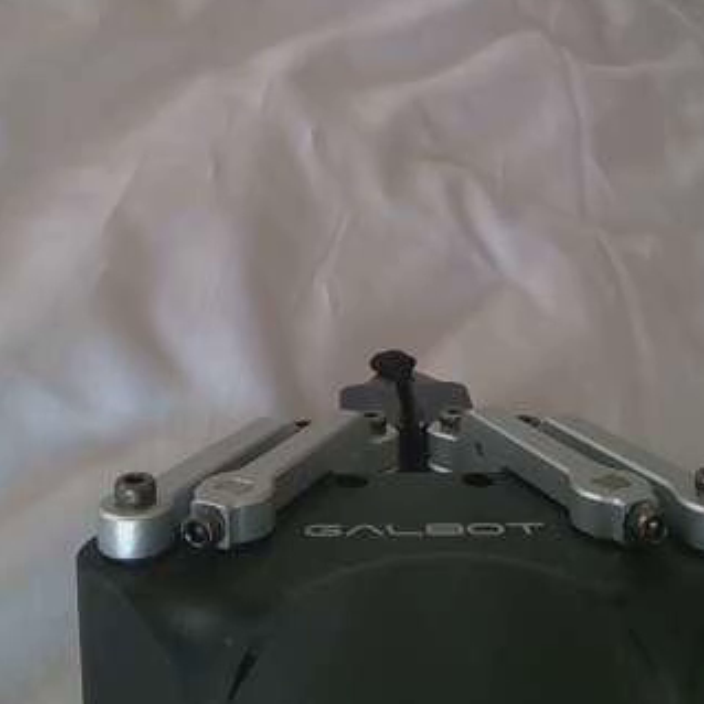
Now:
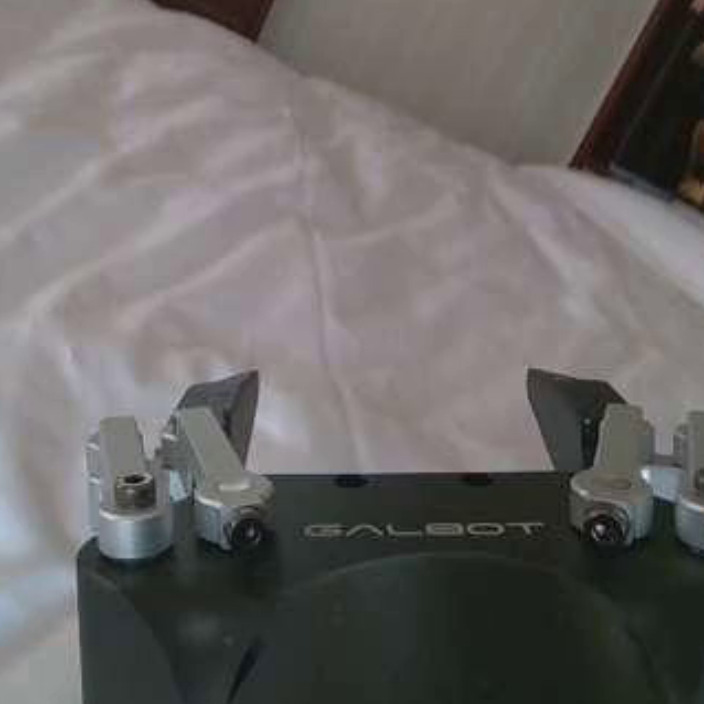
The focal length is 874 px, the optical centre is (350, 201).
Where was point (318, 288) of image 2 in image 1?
[574, 119]
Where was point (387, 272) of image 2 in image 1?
[640, 117]
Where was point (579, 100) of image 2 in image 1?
out of view
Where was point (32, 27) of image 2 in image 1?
out of view
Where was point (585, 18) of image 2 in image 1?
out of view
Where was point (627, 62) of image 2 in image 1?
out of view
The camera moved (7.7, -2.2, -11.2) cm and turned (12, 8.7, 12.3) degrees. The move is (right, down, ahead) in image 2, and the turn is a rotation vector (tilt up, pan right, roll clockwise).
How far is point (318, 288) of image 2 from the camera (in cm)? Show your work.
In image 1: (574, 119)
Lens distortion: small
Corrected for the turn = (574, 119) rotated by (-12, -8.7, -12.3) degrees = (435, 271)
Parallax in x = 435 - 318 = 117 px
Pixels from centre = 435 - 350 = 85 px
Depth = (focal length * move right - pixels from centre * move ahead) / parallax = (874 * 7.7 - 85 * (-11.2)) / 117 = (6729.8 - (-952)) / 117 = 7681.8 / 117 = 65.7 cm
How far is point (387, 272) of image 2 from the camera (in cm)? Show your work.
In image 1: (640, 117)
Lens distortion: small
Corrected for the turn = (640, 117) rotated by (-12, -8.7, -12.3) degrees = (494, 256)
Parallax in x = 494 - 387 = 107 px
Pixels from centre = 494 - 350 = 144 px
Depth = (focal length * move right - pixels from centre * move ahead) / parallax = (874 * 7.7 - 144 * (-11.2)) / 107 = (6729.8 - (-1612.8)) / 107 = 8342.6 / 107 = 78.0 cm
